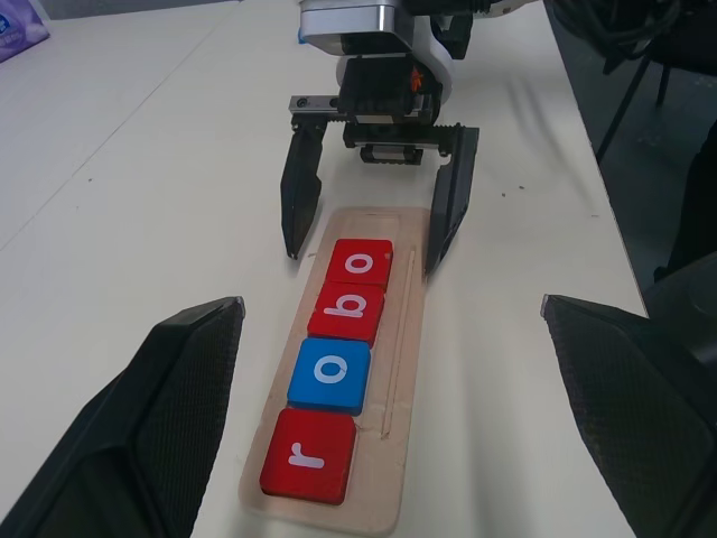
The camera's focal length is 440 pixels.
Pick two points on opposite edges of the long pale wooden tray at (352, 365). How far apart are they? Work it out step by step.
True span ≈ 6.0 cm
Edge pixels: (283, 356), (415, 374)
Span in pixels = √((415 − 283)² + (374 − 356)²) = 133 px
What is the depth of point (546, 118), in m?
0.310
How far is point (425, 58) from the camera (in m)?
0.204
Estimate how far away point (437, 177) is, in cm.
21.9
